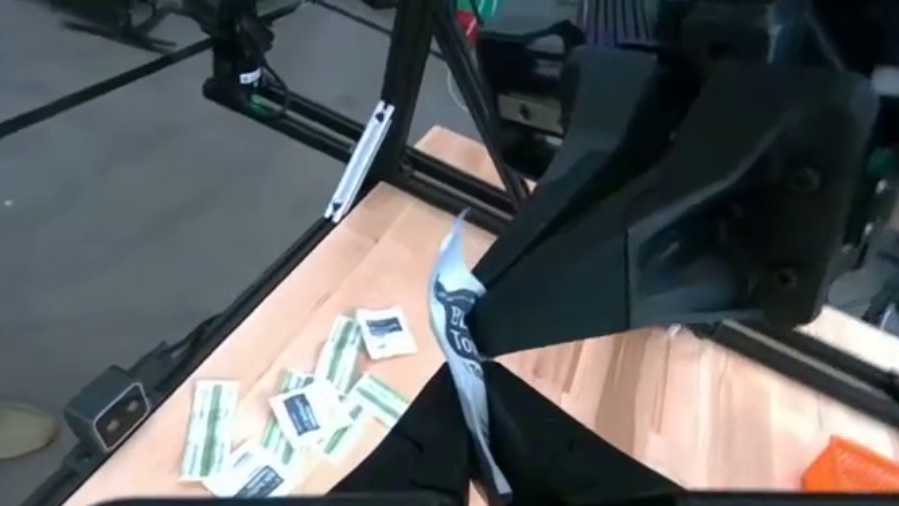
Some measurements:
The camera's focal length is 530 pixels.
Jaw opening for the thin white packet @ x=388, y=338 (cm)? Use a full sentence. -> The thin white packet @ x=388, y=338 measures 5.0cm across.
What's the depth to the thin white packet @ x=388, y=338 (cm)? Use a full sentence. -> The distance from the camera to the thin white packet @ x=388, y=338 is 53.0cm.
